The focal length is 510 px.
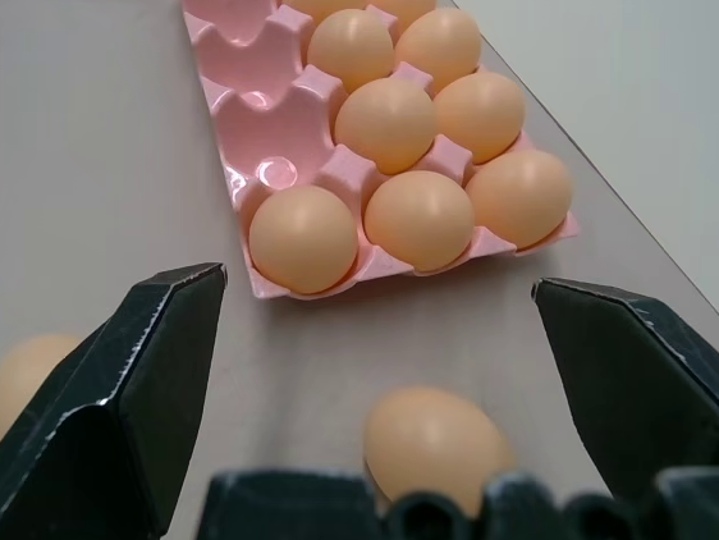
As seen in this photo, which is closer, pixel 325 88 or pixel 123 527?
pixel 123 527

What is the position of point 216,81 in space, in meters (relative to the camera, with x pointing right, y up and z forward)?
(-0.065, 0.086, 0.224)

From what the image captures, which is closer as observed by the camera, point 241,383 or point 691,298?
point 241,383

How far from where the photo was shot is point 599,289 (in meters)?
0.09

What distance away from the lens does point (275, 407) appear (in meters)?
0.17

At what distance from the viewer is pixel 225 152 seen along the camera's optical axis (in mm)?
202

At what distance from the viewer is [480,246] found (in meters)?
0.20

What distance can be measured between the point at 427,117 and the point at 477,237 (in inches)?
2.14

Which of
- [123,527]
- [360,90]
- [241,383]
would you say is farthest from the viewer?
[360,90]

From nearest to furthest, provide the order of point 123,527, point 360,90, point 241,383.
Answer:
point 123,527 < point 241,383 < point 360,90

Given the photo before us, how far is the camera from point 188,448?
7.6 cm

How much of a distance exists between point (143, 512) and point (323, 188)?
5.61 inches

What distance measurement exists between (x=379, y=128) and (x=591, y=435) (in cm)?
15.0

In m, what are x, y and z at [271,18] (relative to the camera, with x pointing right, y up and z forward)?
(-0.043, 0.122, 0.239)

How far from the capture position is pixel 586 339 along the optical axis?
85 millimetres

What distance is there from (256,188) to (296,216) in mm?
25

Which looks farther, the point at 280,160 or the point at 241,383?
the point at 280,160

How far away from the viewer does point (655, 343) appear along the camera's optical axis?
6.9 centimetres

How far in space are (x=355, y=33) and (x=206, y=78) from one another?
0.232 ft

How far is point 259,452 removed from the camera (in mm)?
156

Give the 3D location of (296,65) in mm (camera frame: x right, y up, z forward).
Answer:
(-30, 97, 235)

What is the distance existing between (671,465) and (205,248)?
0.17 metres

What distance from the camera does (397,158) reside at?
0.665 ft
